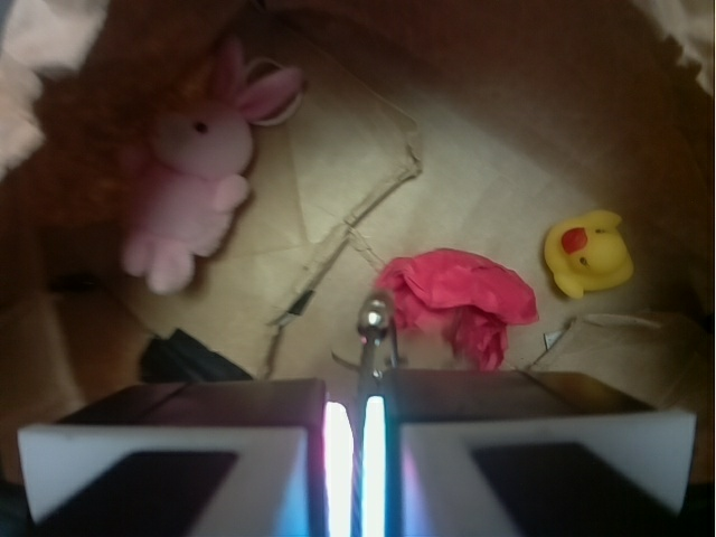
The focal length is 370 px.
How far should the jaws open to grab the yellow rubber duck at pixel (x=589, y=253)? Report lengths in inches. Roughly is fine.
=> 1 in
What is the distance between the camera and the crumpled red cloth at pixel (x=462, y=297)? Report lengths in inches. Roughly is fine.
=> 5 in
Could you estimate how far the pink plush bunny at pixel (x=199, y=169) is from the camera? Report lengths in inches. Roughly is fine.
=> 5 in
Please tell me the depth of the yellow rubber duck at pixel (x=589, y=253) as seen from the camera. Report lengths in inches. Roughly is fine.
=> 5 in
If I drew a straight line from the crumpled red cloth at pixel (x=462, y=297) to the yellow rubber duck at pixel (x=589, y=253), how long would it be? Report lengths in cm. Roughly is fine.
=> 5 cm
